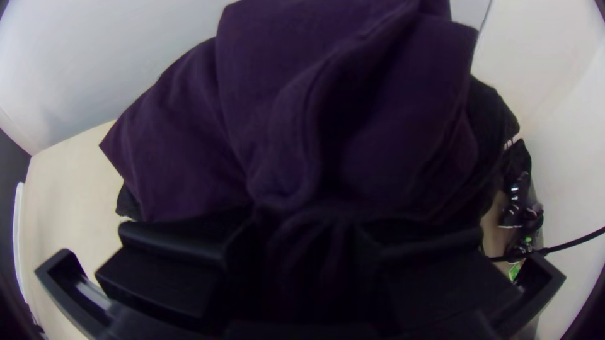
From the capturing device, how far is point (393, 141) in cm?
6.9

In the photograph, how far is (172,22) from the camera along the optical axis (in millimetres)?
257

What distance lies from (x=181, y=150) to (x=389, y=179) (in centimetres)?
10.4

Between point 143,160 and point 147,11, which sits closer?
point 143,160

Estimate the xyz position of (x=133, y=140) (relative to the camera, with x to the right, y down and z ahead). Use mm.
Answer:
(-117, -3, 116)

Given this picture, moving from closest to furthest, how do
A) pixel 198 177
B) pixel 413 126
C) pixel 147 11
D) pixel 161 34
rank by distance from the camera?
1. pixel 413 126
2. pixel 198 177
3. pixel 147 11
4. pixel 161 34

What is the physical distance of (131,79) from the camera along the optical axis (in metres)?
0.331

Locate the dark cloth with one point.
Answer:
[327, 114]

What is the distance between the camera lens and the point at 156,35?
0.269 meters

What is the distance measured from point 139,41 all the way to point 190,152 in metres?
0.337

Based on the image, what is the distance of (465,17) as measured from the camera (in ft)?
0.866

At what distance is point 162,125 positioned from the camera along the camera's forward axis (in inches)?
4.34

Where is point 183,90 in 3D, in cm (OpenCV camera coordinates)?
(-7.2, -3.2, 11.3)

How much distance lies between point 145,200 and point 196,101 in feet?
0.239

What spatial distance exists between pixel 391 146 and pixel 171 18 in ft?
1.179

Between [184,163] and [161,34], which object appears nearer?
[184,163]

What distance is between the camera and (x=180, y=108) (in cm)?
11.2

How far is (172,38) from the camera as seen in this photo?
28.4cm
